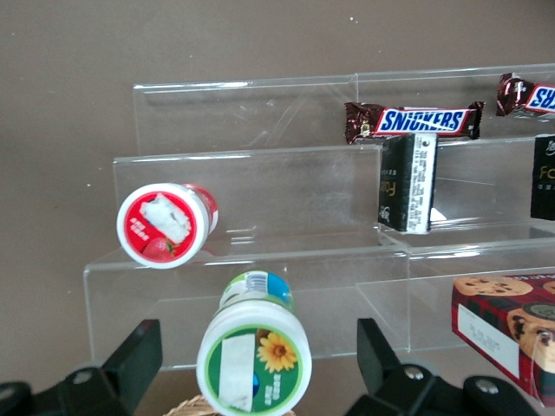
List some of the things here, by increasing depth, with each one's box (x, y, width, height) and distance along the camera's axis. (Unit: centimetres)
1. red cookie box: [452, 274, 103, 132]; 18.4 cm
2. Snickers chocolate bar: [496, 73, 59, 45]; 34.3 cm
3. clear acrylic display stand: [85, 64, 470, 304]; 34.3 cm
4. Snickers chocolate bar: [345, 101, 139, 43]; 34.5 cm

